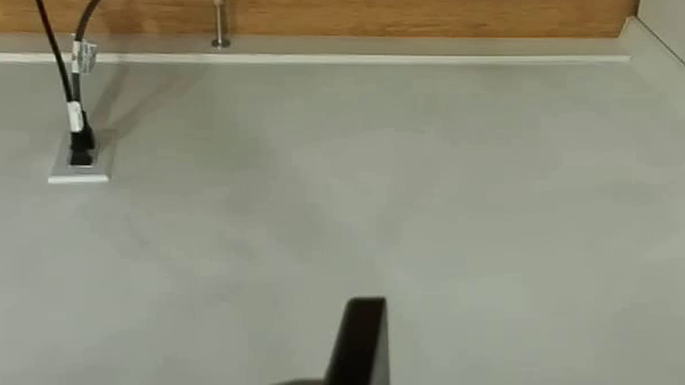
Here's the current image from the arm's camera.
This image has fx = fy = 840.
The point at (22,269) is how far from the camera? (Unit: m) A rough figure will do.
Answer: ~0.92 meters.
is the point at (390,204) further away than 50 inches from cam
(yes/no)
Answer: No.
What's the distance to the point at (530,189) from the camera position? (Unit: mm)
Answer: ~1028 millimeters.
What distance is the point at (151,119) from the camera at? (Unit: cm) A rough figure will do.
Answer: ~118 centimeters.
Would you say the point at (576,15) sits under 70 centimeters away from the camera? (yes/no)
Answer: No.
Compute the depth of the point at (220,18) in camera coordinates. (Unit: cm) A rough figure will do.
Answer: ~136 centimeters.
